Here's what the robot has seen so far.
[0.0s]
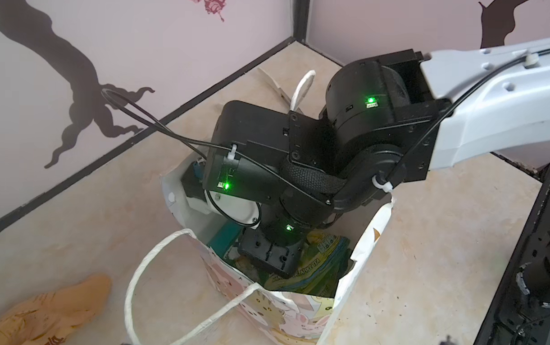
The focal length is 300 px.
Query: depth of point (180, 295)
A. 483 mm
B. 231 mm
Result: A. 483 mm
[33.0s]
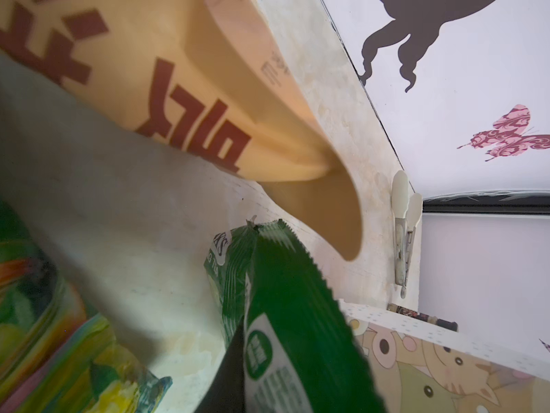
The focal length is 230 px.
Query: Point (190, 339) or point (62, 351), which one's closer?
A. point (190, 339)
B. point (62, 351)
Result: B. point (62, 351)
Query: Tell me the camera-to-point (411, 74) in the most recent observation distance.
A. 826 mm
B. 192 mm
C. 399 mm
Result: C. 399 mm
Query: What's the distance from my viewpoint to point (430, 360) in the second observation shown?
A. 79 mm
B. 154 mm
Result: B. 154 mm
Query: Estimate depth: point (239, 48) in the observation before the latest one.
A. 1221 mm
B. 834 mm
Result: B. 834 mm
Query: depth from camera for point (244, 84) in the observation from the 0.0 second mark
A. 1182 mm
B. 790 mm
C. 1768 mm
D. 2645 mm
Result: B. 790 mm
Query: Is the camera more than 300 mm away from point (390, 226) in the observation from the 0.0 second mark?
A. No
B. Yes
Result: B. Yes
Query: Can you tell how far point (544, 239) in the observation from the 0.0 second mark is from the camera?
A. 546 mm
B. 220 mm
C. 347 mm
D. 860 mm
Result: A. 546 mm
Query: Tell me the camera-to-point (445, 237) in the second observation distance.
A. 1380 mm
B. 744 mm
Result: B. 744 mm
